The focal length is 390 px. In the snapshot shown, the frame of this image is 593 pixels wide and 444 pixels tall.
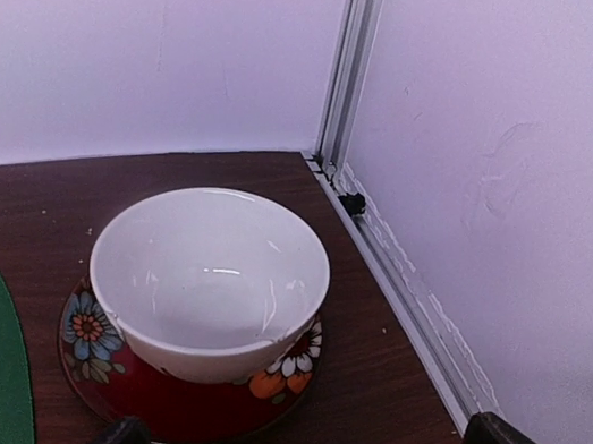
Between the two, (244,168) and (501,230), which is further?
(244,168)

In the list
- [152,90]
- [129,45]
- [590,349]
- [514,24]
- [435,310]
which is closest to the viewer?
[590,349]

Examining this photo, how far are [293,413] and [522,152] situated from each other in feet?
0.710

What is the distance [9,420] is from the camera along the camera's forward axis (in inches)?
5.80

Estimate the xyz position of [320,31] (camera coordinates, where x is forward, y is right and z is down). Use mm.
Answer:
(398, 26, -216)

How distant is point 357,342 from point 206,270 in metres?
0.107

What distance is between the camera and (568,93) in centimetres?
18.0

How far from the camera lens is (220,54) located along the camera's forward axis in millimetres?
385

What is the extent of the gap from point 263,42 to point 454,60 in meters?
0.209

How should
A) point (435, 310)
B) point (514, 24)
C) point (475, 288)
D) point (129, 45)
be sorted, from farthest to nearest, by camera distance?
1. point (129, 45)
2. point (435, 310)
3. point (475, 288)
4. point (514, 24)

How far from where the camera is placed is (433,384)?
219 mm

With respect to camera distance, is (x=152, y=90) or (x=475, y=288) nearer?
(x=475, y=288)

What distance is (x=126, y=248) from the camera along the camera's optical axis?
0.620ft

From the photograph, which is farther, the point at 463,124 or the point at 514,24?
the point at 463,124

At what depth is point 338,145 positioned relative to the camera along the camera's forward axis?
46.8cm

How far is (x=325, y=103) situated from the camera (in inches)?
17.91

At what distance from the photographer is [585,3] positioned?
0.154m

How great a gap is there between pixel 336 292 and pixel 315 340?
0.066m

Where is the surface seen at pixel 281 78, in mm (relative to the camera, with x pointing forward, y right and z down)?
(423, -17, -165)

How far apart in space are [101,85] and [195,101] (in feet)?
0.357

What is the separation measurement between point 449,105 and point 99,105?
1.168 ft

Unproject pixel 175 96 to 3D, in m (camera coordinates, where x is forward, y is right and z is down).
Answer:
(0.400, -0.135, -0.140)

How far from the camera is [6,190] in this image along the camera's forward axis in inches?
12.03
